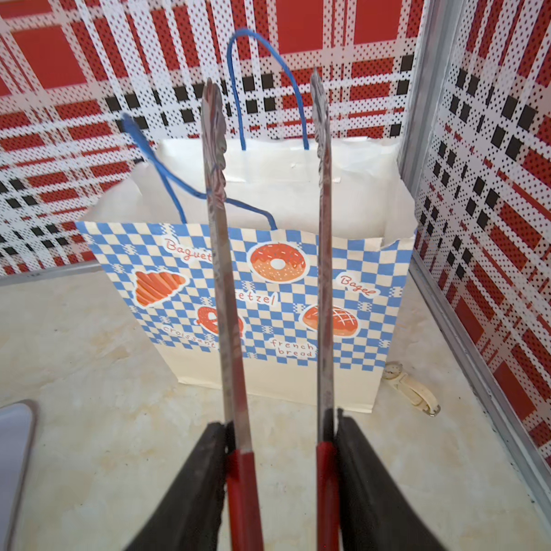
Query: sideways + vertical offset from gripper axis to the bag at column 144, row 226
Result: 110 mm to the left, 2 mm up
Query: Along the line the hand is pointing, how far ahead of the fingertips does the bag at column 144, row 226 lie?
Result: About 184 mm
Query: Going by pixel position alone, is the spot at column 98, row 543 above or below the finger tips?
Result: Below
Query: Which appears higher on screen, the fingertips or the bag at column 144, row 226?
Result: The bag at column 144, row 226
